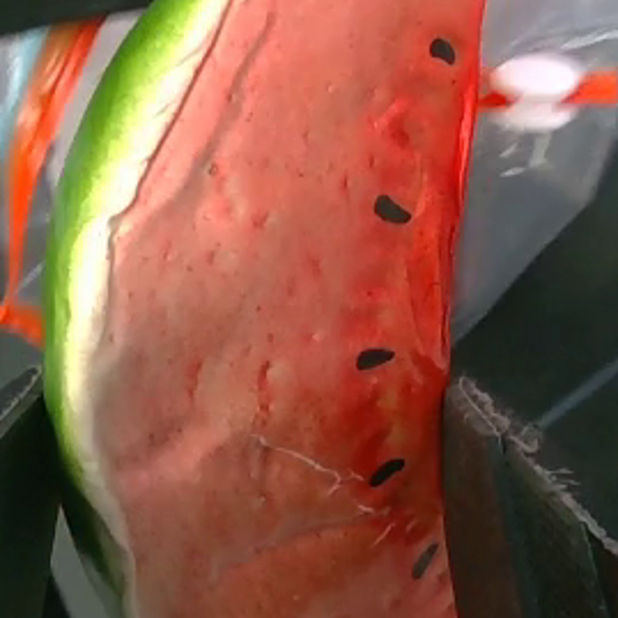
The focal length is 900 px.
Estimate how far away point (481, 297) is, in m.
0.331
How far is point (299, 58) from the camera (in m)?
0.117
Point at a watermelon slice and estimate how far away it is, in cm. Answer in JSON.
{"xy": [263, 184], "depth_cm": 11.7}
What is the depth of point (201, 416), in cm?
11.9
